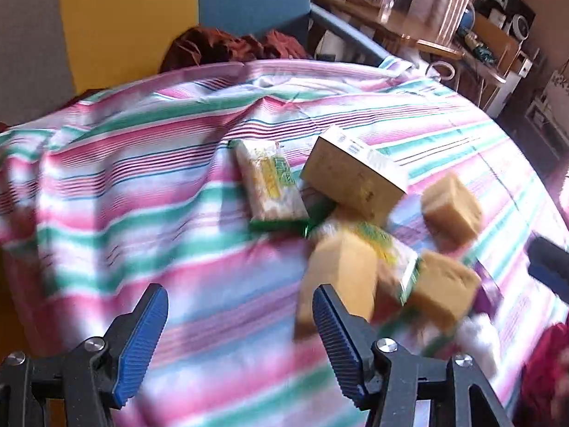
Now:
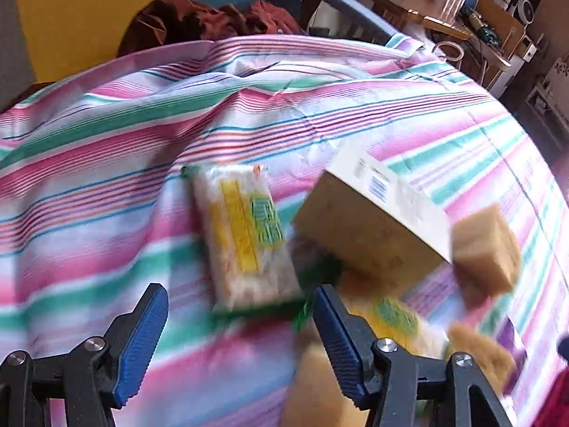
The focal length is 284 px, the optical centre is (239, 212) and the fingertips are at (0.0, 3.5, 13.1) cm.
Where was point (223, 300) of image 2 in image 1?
[257, 213]
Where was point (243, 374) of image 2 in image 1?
[270, 268]
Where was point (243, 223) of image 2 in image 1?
[269, 171]
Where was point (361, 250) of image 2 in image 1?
[347, 190]
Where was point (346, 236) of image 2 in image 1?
[336, 181]
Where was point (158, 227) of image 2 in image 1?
[212, 177]
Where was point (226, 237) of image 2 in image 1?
[259, 178]
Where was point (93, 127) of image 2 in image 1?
[163, 114]
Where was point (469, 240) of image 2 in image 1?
[434, 197]
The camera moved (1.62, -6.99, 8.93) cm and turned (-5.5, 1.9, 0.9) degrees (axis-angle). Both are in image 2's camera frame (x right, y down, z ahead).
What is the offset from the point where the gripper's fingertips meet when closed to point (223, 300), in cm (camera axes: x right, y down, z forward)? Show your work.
Match in image 1: (257, 213)
Lens distortion: small
With the camera's turn undone = (257, 213) rotated by (5.5, -1.9, -0.9) degrees = (247, 185)
Parallax in y = 185 - 300 = -115 px
Pixels from centre = 185 - 212 = -27 px
Depth = (focal length × move down - pixels from centre × move ahead) / parallax = (284 × (-6.99) - (-27) × 8.93) / (-115) = (-1985.16 - (-241.11)) / (-115) = -1744.05 / (-115) = 15.2 cm
Right of the camera = (x - centre x) × depth / focal length = (223 - 239) × 15.2 / 284 = -0.9 cm
Down from the camera = (y - centre y) × depth / focal length = (300 - 212) × 15.2 / 284 = 4.7 cm
Offset = (right, down, depth) - fingertips = (-0.9, 4.7, 15.2) - (0.0, 3.5, 13.1) = (-0.9, 1.2, 2.1) cm
Between the fingers? no
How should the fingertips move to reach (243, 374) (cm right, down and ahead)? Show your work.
Match in image 1: (270, 268)
Lens distortion: too large to triangulate
Estimated depth ≈ 14.6 cm
Right of the camera ≈ 0.2 cm
Down from the camera ≈ 9.4 cm
Offset = (right, down, depth) - fingertips = (0.2, 9.4, 14.6) - (0.0, 3.5, 13.1) = (0.2, 5.9, 1.5) cm
Between the fingers? no
